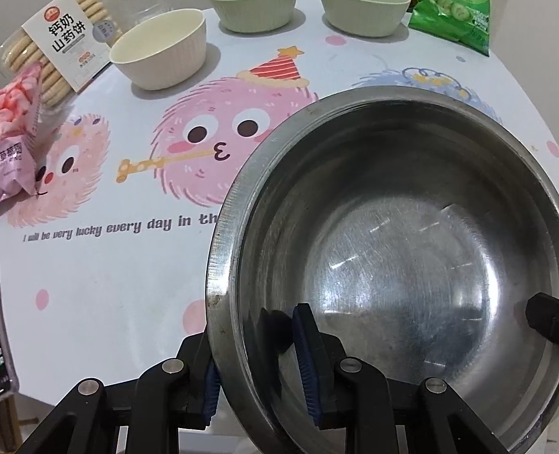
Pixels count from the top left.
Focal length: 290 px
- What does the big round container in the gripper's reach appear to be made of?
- It appears to be made of shiny metal, such as stainless steel.
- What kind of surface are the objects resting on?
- A white tabletop with cartoon prints
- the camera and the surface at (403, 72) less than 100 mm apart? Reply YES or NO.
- NO
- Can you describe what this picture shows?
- A black gripper reaches into a large shiny metal bowl on a white table printed with pink cartoon characters, with small pale bowls and packaged items along the far edge.
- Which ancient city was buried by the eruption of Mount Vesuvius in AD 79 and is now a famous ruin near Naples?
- Pompeii
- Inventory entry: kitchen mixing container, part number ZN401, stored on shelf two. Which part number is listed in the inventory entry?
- The listed part number is ZN401.
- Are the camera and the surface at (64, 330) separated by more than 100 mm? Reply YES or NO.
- YES
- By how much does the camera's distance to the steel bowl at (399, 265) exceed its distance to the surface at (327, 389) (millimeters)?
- 73 mm
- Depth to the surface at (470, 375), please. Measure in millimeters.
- 118 mm
